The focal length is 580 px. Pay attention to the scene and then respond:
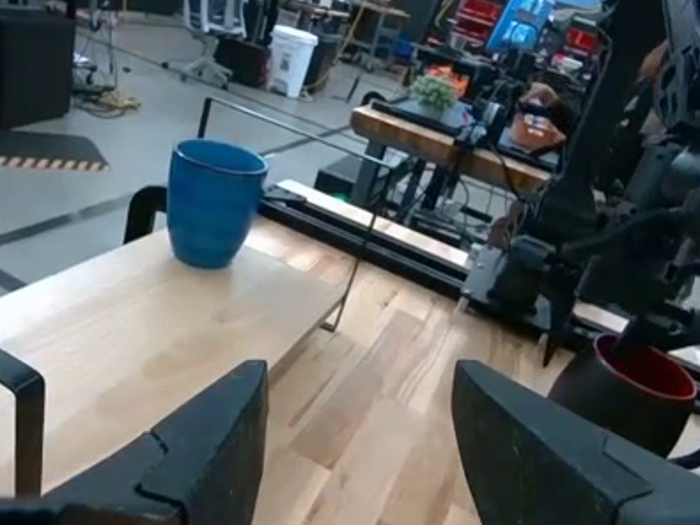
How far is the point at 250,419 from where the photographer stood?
0.283ft

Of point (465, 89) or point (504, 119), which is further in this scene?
point (465, 89)

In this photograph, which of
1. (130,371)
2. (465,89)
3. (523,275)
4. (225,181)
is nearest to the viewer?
(130,371)

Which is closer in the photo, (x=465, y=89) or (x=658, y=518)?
(x=658, y=518)

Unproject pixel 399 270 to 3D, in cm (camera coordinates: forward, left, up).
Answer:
(76.9, -6.4, -1.1)

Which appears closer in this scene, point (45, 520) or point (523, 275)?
point (45, 520)

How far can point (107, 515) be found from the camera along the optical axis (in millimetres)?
40

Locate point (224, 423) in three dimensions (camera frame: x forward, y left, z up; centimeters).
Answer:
(7.6, 1.7, -2.2)

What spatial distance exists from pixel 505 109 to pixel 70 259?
1.663m

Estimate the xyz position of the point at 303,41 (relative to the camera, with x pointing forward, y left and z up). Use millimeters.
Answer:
(4873, 396, 1847)

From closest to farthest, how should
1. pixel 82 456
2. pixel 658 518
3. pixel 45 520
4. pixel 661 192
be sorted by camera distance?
1. pixel 45 520
2. pixel 658 518
3. pixel 82 456
4. pixel 661 192

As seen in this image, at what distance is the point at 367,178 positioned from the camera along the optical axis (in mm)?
2130

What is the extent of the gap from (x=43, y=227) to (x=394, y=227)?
1960mm

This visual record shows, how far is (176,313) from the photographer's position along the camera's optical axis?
45.7 cm

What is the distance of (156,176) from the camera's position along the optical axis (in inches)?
123.59

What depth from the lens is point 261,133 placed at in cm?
409.5

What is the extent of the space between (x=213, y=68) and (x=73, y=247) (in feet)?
11.214

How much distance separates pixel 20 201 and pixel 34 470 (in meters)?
2.663

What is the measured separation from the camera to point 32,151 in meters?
2.971

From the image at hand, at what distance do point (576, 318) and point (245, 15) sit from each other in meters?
4.839

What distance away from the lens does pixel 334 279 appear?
0.695 metres

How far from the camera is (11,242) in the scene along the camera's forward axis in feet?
7.036

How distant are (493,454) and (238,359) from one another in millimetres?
361
